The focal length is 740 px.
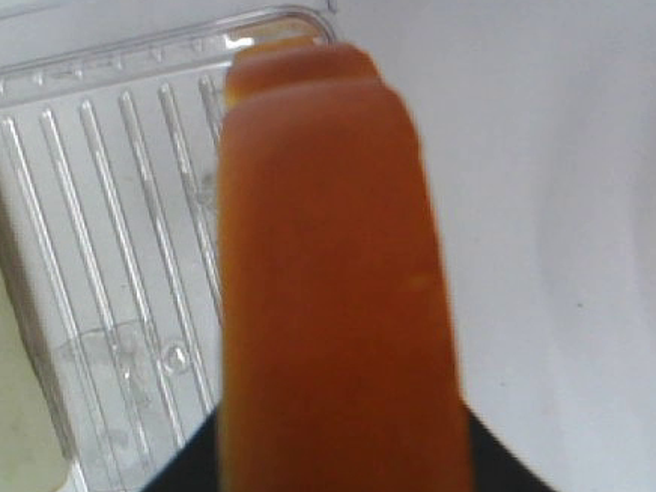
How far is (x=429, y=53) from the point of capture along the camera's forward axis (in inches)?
7.73

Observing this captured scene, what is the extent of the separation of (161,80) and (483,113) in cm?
8.8

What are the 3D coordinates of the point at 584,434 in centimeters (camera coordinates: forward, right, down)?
(22.3, 7.6, 5.5)

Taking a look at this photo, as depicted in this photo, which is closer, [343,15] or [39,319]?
[343,15]

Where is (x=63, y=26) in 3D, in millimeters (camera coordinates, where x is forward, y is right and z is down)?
(201, -72, -60)

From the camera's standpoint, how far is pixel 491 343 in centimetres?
21.7

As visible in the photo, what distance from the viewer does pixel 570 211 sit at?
0.675 ft

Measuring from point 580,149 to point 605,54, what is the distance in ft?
0.08

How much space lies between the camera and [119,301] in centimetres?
22.1

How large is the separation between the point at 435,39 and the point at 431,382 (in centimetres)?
14.8

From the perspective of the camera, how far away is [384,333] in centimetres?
6.4

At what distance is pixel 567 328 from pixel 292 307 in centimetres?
16.8

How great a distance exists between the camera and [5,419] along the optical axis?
0.21 metres

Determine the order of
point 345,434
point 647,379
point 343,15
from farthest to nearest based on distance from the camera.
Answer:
point 647,379, point 343,15, point 345,434

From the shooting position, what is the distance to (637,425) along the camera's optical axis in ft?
0.72

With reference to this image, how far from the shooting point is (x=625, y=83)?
0.20 metres

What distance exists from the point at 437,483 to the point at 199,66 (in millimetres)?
159

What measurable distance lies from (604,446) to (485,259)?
68mm

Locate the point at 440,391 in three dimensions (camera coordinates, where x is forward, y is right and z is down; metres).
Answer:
(0.065, 0.010, 0.013)

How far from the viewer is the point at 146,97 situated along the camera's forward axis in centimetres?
20.4

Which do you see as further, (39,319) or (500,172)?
(39,319)

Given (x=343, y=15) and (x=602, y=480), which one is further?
(x=602, y=480)

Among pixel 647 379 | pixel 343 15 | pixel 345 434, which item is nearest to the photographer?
pixel 345 434
